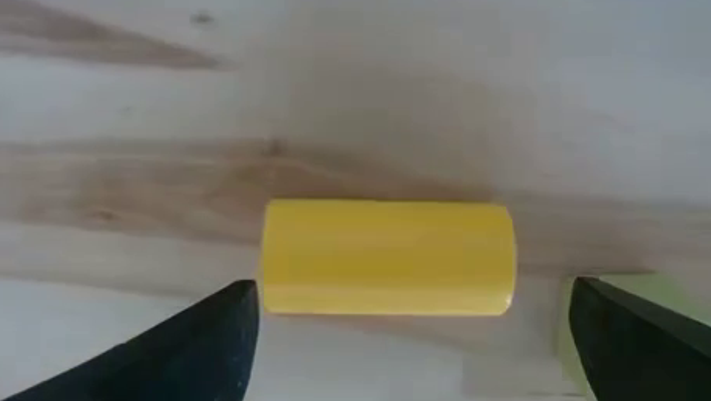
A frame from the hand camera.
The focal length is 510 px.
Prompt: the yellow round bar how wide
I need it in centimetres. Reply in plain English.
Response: roughly 2.8 centimeters

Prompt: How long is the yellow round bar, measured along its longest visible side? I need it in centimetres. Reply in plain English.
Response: I'd say 6.0 centimeters.

